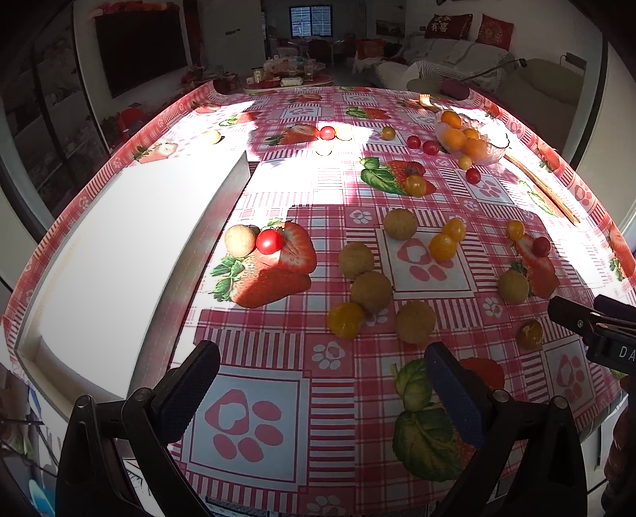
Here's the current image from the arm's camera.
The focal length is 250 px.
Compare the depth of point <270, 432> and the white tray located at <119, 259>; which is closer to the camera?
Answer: point <270, 432>
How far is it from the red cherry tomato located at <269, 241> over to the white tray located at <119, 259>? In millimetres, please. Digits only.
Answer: 160
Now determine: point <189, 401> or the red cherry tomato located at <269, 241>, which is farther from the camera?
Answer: red cherry tomato located at <269, 241>
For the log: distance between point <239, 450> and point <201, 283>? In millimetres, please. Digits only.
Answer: 121
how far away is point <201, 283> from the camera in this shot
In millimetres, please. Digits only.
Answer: 171
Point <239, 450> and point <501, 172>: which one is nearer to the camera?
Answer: point <239, 450>
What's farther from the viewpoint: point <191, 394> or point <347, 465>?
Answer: point <347, 465>
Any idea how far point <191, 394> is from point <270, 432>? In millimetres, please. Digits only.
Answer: 58
